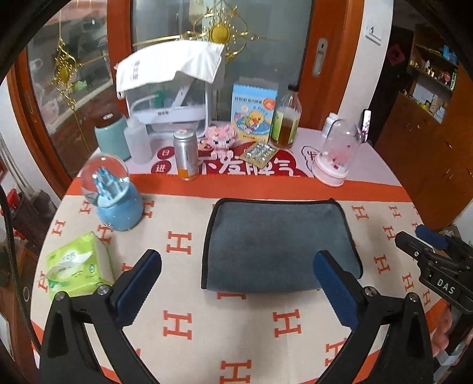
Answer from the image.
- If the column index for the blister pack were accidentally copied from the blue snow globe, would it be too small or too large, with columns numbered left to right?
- too small
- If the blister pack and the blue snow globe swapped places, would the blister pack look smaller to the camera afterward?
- no
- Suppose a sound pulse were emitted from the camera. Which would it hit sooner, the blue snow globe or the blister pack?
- the blue snow globe
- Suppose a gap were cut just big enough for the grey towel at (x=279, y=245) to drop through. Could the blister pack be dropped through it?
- yes
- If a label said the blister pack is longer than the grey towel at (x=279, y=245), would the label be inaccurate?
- yes
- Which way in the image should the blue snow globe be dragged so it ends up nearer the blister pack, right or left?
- right
